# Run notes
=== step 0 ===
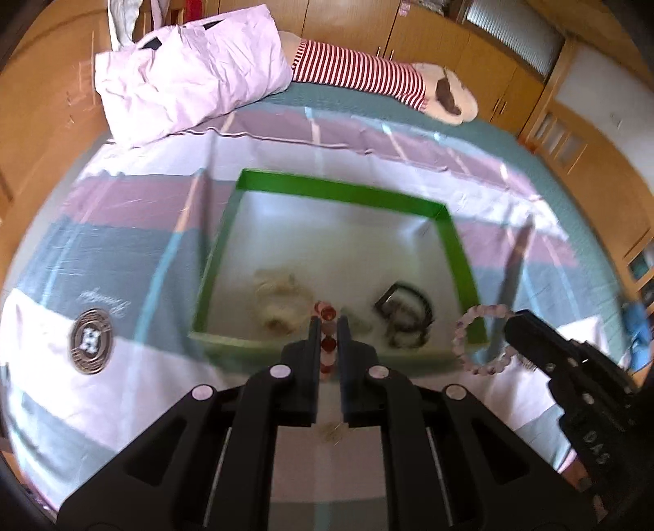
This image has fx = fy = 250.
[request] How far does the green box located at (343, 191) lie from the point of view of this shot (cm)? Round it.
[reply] Around 31 centimetres.
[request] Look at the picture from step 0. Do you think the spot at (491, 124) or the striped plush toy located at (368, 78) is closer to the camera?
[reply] Closer: the striped plush toy located at (368, 78)
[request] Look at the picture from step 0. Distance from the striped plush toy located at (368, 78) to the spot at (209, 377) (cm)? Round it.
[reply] roughly 100 centimetres
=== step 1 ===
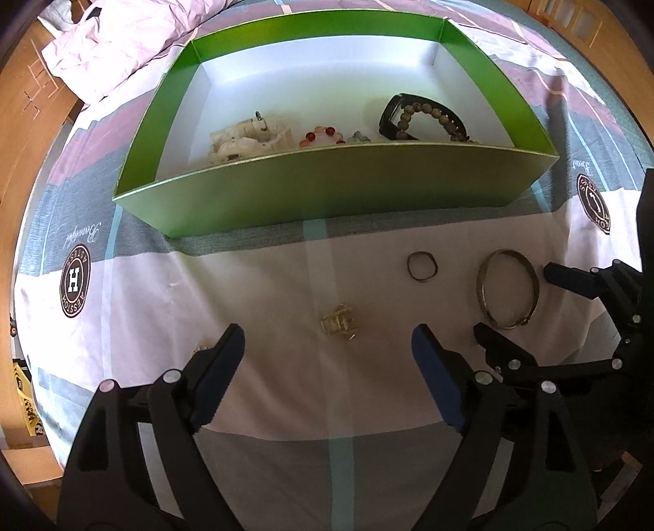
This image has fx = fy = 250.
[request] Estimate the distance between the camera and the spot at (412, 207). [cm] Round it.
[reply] Around 16 centimetres.
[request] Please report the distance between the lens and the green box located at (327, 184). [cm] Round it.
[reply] It's 13 centimetres away.
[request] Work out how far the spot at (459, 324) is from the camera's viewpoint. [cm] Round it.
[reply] The depth is 14 centimetres.
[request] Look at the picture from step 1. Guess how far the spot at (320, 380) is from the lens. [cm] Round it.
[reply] I'd estimate 14 centimetres.
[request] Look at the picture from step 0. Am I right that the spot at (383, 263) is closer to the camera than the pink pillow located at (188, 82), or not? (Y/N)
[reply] Y.
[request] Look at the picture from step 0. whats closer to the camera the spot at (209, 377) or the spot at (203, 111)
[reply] I'd say the spot at (209, 377).
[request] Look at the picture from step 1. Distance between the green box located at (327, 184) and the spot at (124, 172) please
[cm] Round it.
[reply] The distance is about 13 centimetres.
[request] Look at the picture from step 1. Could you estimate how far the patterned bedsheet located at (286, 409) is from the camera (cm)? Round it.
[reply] I'd estimate 14 centimetres.
